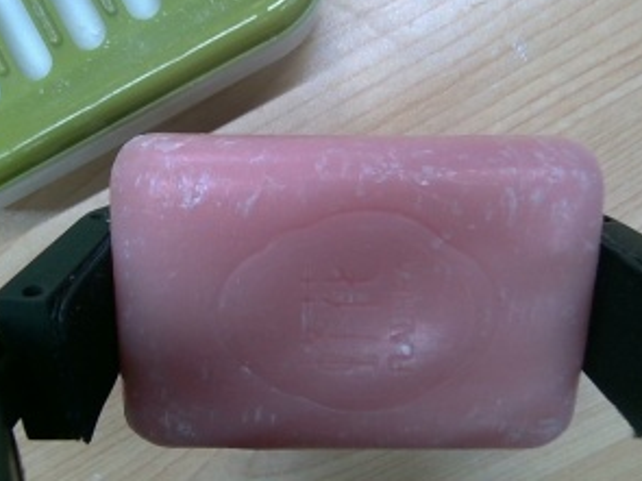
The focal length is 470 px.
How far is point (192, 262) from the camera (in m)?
0.069
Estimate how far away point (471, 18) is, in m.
0.137
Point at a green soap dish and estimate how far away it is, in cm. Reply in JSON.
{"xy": [11, 62], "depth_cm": 13.1}
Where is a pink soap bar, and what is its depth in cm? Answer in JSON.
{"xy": [357, 270], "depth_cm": 6.8}
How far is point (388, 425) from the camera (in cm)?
7.3
